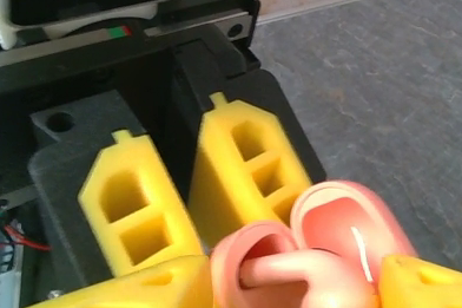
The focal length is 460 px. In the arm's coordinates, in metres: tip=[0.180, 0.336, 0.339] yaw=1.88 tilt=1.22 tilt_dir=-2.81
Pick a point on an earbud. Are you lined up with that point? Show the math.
Earbud: at (341, 301)
Where the gripper would land if lowered vertically: (296, 275)
Error right in the picture: about 0.008 m
Error up in the picture: about -0.007 m
Picture right, in the arm's axes = (cos(yaw), sin(yaw)) = (cos(1.88), sin(1.88)) = (-0.304, 0.953)
Picture up, in the arm's axes = (-sin(yaw), cos(yaw)) = (-0.953, -0.304)
Move = error right * picture right + error up * picture up = 0.008 * (-0.304, 0.953) + (-0.007) * (-0.953, -0.304) = (0.004, 0.010) m
New position = tip + move = (0.180, 0.336) + (0.004, 0.010) = (0.184, 0.346) m
Distance to move = sqrt(0.004^2 + 0.010^2) = 0.011 m
Lined up (within 0.02 m)? 0.011 < 0.02, so yes
